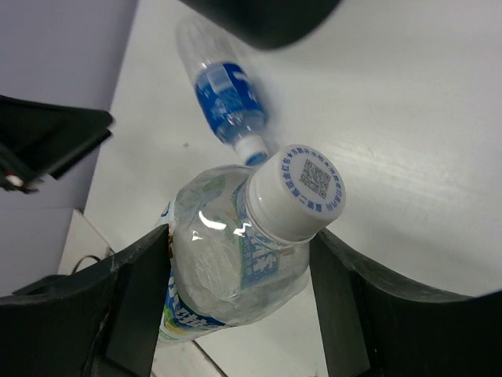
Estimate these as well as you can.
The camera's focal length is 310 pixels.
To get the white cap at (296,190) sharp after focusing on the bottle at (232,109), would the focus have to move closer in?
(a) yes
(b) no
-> a
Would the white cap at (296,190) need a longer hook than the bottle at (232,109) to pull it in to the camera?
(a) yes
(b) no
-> b
